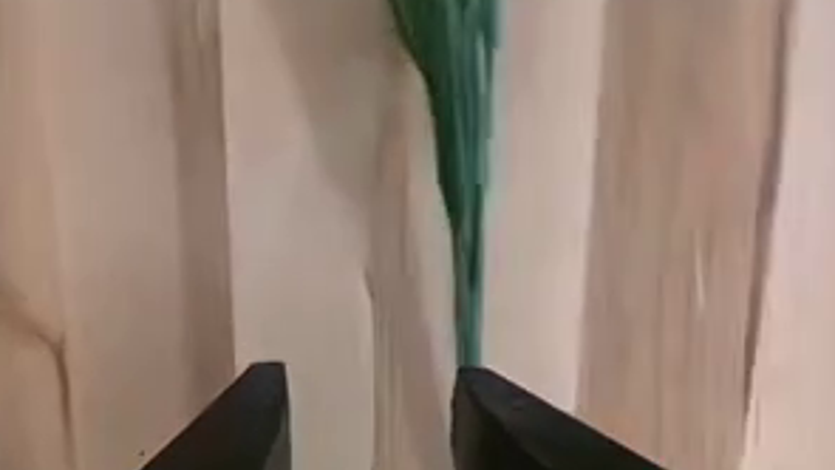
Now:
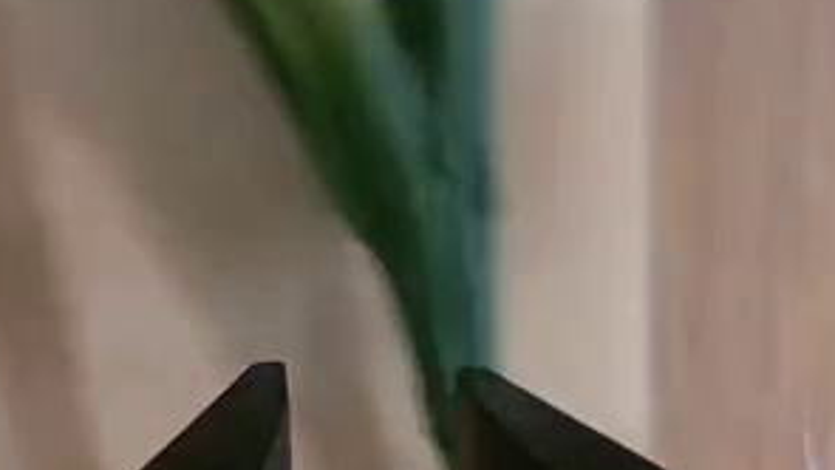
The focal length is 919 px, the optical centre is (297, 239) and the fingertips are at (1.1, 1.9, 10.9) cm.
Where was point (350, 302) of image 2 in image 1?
[404, 110]
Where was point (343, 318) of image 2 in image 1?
[399, 120]
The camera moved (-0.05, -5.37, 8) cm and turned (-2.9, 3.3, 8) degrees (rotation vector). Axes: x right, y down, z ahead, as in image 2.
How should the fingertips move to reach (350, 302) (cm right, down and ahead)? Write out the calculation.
Same point in image 1: (404, 110)
Lens distortion: small
With the camera's turn undone = (404, 110) rotated by (2.9, -3.3, -8) degrees = (329, 53)
Shift in y = 53 - 302 = -249 px
Pixels from centre = 53 - 239 = -186 px
Depth = (focal length * move down - pixels from centre * move ahead) / shift = (919 * (-5.37) - (-186) * 8) / (-249) = (-4935.03 - (-1488)) / (-249) = -3447.03 / (-249) = 13.8 cm
Right of the camera = (x - centre x) * depth / focal length = (350 - 297) * 13.8 / 919 = 0.8 cm
Down from the camera = (y - centre y) * depth / focal length = (302 - 239) * 13.8 / 919 = 0.9 cm
From the fingertips = (right, down, depth) - fingertips = (0.8, 0.9, 13.8) - (1.1, 1.9, 10.9) = (-0.3, -1.0, 2.9) cm
If I closed now, would that point be between the fingertips? no
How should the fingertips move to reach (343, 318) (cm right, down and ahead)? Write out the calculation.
Same point in image 1: (399, 120)
Lens distortion: small
With the camera's turn undone = (399, 120) rotated by (2.9, -3.3, -8) degrees = (326, 64)
Shift in y = 64 - 318 = -254 px
Pixels from centre = 64 - 239 = -175 px
Depth = (focal length * move down - pixels from centre * move ahead) / shift = (919 * (-5.37) - (-175) * 8) / (-254) = (-4935.03 - (-1400)) / (-254) = -3535.03 / (-254) = 13.9 cm
Right of the camera = (x - centre x) * depth / focal length = (343 - 297) * 13.9 / 919 = 0.7 cm
Down from the camera = (y - centre y) * depth / focal length = (318 - 239) * 13.9 / 919 = 1.2 cm
From the fingertips = (right, down, depth) - fingertips = (0.7, 1.2, 13.9) - (1.1, 1.9, 10.9) = (-0.4, -0.7, 3.0) cm
If I closed now, would that point be between the fingertips? no
